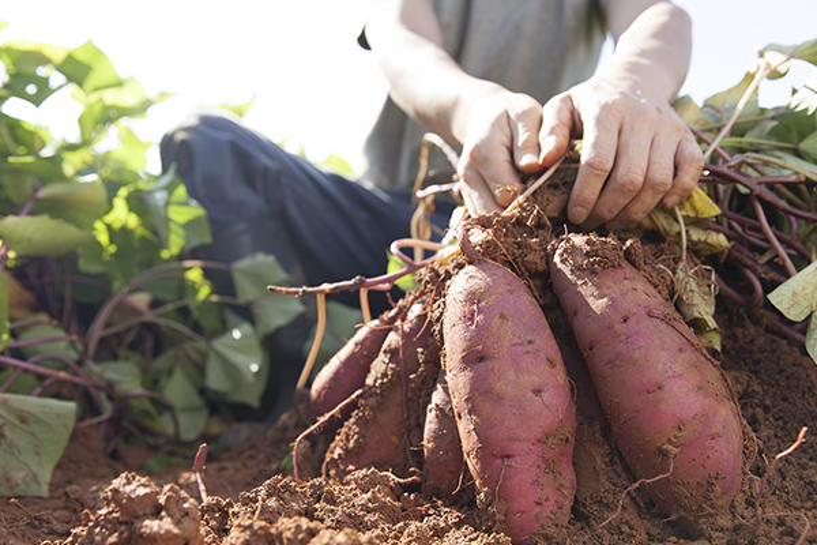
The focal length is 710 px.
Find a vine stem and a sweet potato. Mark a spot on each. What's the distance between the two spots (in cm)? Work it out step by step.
Vine stem: at (311, 354), depth ~ 55.2 cm
Sweet potato: at (651, 379), depth ~ 42.2 cm
Difference across the image ~ 21.9 cm
Depth difference = 55.2 - 42.2 = 13.0 cm
Total distance = sqrt(difference across the image**2 + depth difference**2) = sqrt(21.9**2 + 13.0**2) = 25.5 cm
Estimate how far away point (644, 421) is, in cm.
41.9
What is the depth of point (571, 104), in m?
0.52
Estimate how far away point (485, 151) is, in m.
0.51
